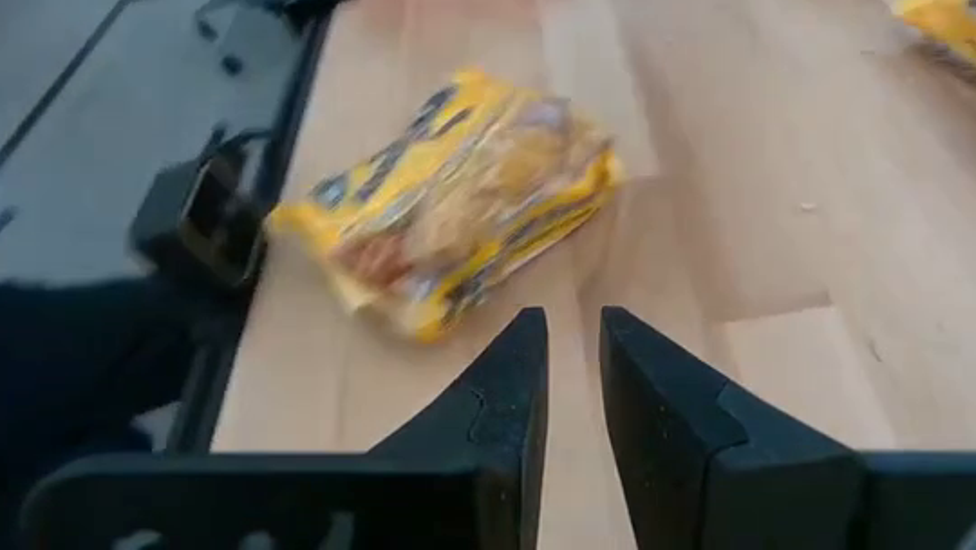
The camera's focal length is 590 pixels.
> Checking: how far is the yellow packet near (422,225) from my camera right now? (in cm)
22.7 centimetres
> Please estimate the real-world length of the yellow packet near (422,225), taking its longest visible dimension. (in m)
0.125 metres
